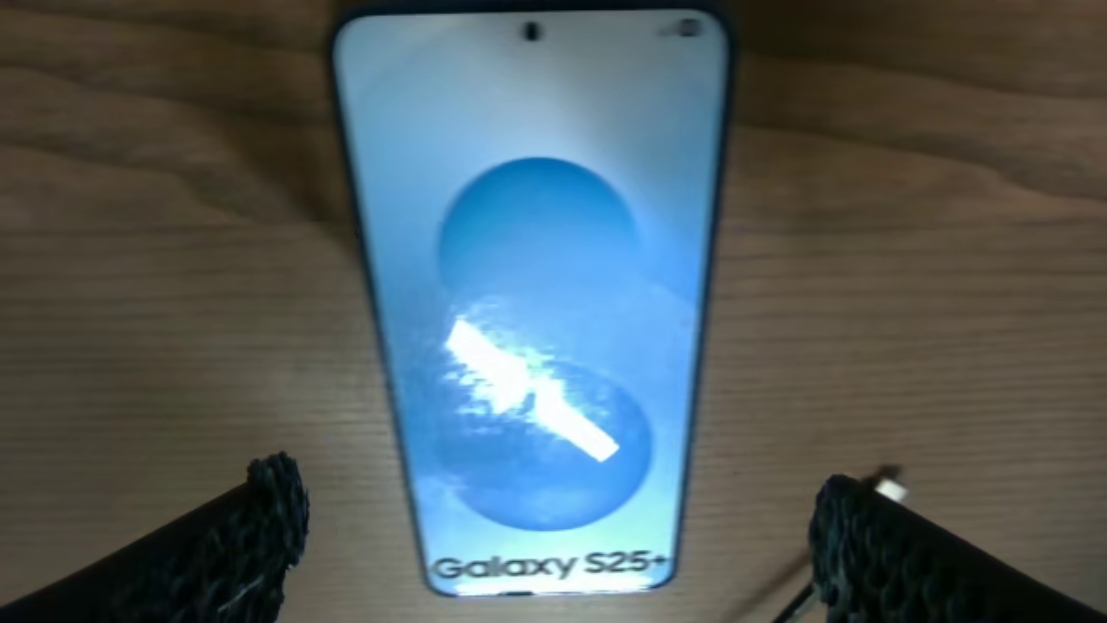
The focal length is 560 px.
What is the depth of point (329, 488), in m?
0.156
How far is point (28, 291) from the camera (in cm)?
12.6
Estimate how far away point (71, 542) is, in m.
0.160
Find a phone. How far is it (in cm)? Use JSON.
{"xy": [537, 118], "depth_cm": 10.7}
